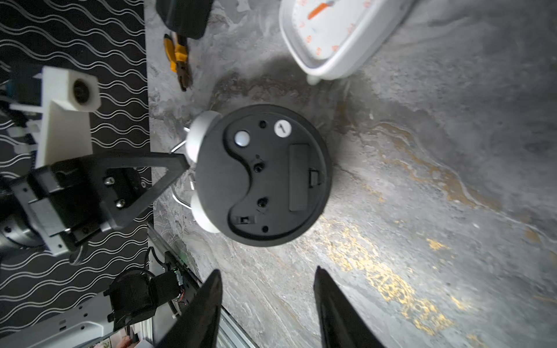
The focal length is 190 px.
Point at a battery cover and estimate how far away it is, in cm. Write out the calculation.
Position in the image: (299, 178)
Endpoints: (298, 211), (299, 144)
Size in pixels = √((299 - 298)² + (211 - 144)²) = 67 px
Physical size ≈ 5.0 cm
Distance = focal length × physical size / size in pixels = 190 × 5.0 / 67 = 14.2 cm
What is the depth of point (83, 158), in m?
0.171
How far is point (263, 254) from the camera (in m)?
0.286
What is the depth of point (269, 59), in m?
0.250
